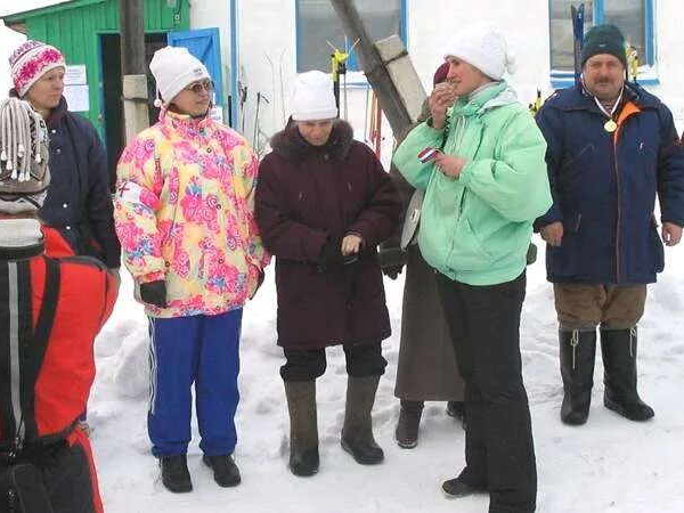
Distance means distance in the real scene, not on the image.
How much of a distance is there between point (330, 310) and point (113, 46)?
9409 millimetres

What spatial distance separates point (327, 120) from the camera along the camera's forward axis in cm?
343

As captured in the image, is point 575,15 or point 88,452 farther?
point 575,15

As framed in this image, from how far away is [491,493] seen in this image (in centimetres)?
306

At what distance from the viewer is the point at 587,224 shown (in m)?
3.83

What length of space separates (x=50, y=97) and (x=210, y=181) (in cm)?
73

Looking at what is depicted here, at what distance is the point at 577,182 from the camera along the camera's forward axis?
381 centimetres

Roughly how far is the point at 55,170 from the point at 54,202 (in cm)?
13

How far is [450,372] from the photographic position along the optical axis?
3.87m

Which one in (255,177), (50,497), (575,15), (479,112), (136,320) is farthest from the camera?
(575,15)

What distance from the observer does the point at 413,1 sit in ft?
36.3

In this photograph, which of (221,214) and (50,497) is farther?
(221,214)

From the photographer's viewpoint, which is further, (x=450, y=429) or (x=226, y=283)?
(x=450, y=429)

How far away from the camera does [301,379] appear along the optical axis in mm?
3549

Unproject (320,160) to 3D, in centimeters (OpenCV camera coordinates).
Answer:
(-8, -38, 348)

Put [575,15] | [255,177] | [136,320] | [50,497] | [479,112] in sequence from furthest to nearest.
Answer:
[575,15] → [136,320] → [255,177] → [479,112] → [50,497]

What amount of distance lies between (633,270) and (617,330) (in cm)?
34

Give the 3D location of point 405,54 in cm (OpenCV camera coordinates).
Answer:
(37, -120, 517)

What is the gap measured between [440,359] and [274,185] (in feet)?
3.65

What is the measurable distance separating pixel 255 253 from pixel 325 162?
0.46 metres

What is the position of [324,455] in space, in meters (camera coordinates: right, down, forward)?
(-0.08, 0.85, 3.74)

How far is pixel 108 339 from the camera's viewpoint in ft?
15.7

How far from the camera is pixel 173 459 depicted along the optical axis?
350 centimetres
